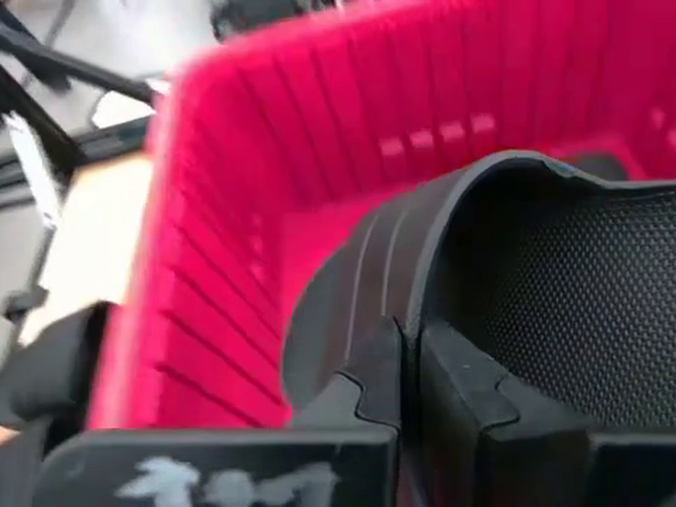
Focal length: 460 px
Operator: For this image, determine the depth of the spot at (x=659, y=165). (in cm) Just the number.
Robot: 39.8
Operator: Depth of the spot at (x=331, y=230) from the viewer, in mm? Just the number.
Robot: 497
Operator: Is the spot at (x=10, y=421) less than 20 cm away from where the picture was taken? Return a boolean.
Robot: false
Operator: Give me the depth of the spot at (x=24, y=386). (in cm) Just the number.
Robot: 43.3
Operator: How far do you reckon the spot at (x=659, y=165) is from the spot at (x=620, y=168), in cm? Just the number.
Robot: 3.6
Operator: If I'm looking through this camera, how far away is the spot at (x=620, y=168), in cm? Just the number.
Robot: 42.9
